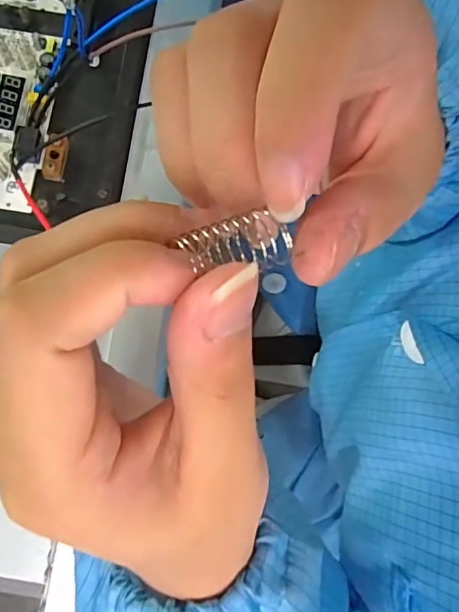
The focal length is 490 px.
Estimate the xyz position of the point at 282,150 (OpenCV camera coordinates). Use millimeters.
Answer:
(9, -30, 93)

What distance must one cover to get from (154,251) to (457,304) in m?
0.19

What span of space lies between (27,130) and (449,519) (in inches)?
12.32

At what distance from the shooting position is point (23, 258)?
98 millimetres

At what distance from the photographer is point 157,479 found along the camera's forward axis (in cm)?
11.4

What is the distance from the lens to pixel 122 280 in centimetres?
8.9

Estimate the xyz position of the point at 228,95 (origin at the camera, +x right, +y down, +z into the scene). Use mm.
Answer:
(-1, -45, 100)

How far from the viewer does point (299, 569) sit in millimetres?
168

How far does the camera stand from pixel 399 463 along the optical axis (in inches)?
9.29

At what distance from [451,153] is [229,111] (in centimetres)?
13.3

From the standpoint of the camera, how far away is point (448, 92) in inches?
7.63

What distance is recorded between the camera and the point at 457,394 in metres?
0.20

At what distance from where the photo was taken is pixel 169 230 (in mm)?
106

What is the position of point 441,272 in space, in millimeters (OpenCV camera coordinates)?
(96, -18, 248)

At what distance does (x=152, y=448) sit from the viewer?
0.378 ft

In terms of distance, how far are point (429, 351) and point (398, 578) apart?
0.320 feet
